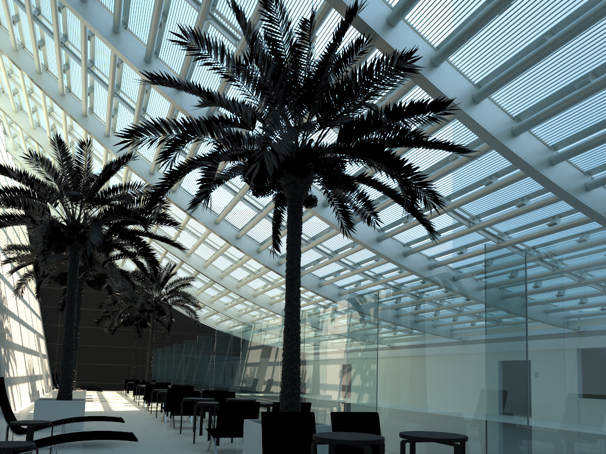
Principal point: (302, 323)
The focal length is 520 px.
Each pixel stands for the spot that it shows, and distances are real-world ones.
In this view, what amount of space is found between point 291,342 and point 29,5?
13.4 metres

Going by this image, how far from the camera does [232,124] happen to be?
8.10m

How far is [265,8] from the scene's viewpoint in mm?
6890

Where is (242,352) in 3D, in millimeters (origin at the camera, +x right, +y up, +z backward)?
(-1497, -734, -12735)

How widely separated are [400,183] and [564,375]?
3.57m

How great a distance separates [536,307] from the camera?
16.4 ft

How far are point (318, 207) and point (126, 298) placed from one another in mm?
12302

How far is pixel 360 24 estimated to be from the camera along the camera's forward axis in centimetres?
817

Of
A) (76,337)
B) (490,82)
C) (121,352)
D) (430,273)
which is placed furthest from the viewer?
(121,352)

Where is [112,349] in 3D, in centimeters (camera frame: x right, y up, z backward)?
(-1305, -183, -3528)

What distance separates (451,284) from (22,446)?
505cm

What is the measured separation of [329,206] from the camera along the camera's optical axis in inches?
570

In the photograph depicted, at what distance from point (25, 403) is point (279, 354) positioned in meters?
12.0

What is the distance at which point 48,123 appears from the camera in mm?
21089

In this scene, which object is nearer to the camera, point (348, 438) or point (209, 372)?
point (348, 438)

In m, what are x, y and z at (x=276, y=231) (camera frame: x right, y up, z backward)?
(-0.49, 1.72, -9.69)

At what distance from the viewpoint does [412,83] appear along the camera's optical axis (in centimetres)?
908

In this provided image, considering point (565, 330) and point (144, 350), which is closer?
point (565, 330)

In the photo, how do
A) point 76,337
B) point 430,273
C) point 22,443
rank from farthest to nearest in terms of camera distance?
point 76,337 → point 430,273 → point 22,443

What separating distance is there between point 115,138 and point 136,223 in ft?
25.5

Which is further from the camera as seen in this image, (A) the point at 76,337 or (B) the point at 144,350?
(B) the point at 144,350

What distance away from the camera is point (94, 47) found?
14.6 m

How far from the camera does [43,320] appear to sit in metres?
33.8
